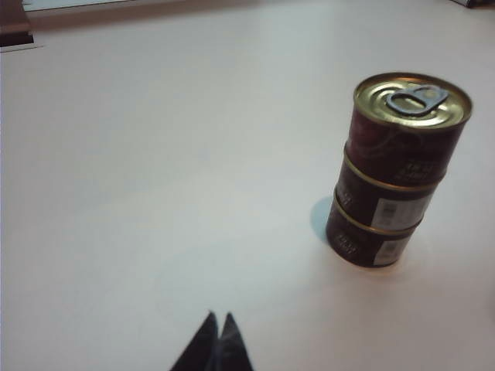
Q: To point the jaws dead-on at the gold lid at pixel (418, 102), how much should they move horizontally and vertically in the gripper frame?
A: 8.9 cm to the right; 3.2 cm up
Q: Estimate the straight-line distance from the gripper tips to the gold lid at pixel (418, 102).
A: roughly 14.2 cm
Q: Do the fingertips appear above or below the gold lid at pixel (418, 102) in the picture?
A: below
